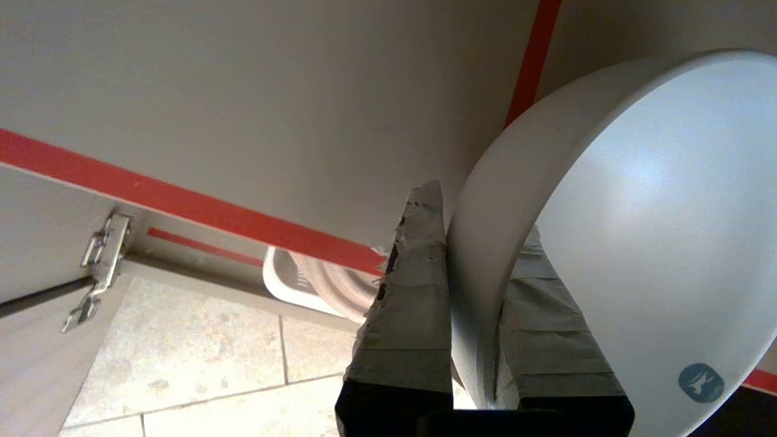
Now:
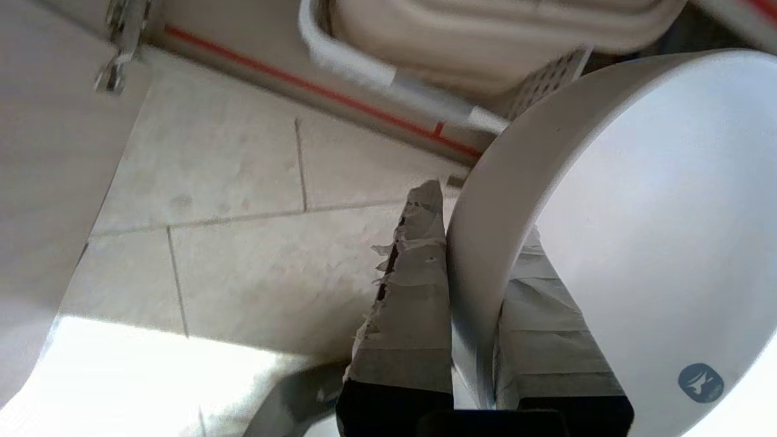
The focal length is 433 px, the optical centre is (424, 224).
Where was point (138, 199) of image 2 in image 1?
[113, 388]
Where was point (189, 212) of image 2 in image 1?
[165, 396]
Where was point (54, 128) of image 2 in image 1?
[13, 389]
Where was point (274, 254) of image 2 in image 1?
[253, 432]
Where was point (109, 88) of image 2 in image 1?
[81, 320]
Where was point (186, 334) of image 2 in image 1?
out of view
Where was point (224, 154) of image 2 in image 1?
[204, 334]
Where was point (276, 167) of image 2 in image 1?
[257, 343]
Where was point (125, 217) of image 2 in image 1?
[98, 408]
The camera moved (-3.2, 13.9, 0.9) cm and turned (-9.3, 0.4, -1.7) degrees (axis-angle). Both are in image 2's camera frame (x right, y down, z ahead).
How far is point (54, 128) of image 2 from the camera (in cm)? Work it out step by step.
Match in image 1: (13, 389)
Lens distortion: small
With the camera's turn undone = (13, 389) rotated by (9.3, -0.4, 1.7) degrees = (22, 302)
Parallax in y = 302 − 128 = 174 px
Pixels from centre = 302 − 224 = 78 px
Depth = (focal length × move down − pixels from centre × move ahead) ÷ parallax = (433 × 13.9 − 78 × 0.9) ÷ 174 = (6018.7 − 70.2) ÷ 174 = 5948.5 ÷ 174 = 34.2 cm
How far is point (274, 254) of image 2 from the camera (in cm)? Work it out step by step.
Match in image 1: (253, 432)
Lens distortion: small
With the camera's turn undone = (253, 432) rotated by (9.3, -0.4, 1.7) degrees = (255, 347)
Parallax in y = 347 − 254 = 93 px
Pixels from centre = 347 − 224 = 123 px
Depth = (focal length × move down − pixels from centre × move ahead) ÷ parallax = (433 × 13.9 − 123 × 0.9) ÷ 93 = (6018.7 − 110.7) ÷ 93 = 5908 ÷ 93 = 63.5 cm
